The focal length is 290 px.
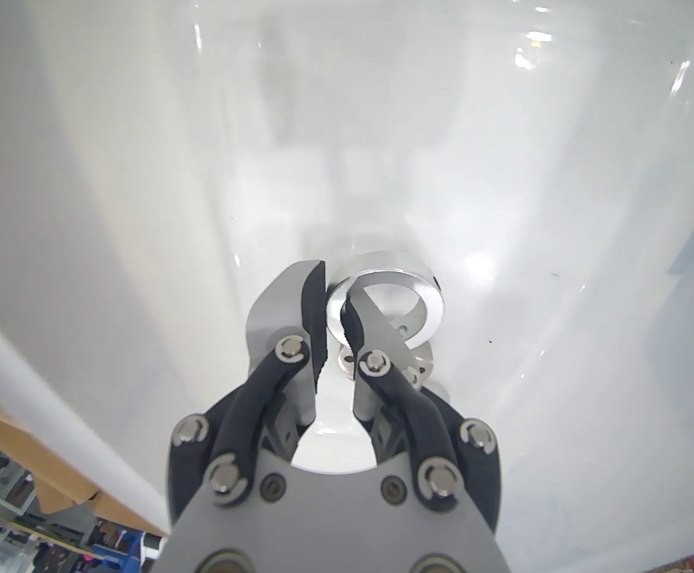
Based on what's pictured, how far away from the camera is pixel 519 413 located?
19.6 cm

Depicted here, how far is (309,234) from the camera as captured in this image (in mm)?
134

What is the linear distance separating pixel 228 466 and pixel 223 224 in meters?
0.110

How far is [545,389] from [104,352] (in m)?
0.266

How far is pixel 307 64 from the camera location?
95mm

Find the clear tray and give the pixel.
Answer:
[555, 122]

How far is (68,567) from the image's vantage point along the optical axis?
92.88 inches

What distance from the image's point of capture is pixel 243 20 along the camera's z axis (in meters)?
0.089

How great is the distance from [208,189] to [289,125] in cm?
4.8

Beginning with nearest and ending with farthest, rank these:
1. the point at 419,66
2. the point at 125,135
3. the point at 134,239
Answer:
the point at 419,66, the point at 125,135, the point at 134,239

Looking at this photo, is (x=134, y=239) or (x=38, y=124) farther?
(x=134, y=239)

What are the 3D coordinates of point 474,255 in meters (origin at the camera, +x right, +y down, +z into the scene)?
(0.058, -0.014, 0.131)

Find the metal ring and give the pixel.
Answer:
(416, 295)

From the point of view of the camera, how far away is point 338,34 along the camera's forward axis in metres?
0.090

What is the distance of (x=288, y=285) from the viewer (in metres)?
0.110

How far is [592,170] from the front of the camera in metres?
0.105

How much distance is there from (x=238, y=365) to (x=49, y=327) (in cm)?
11.1

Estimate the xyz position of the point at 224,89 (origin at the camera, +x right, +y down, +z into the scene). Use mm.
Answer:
(-46, -74, 102)

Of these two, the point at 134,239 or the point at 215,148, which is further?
the point at 134,239
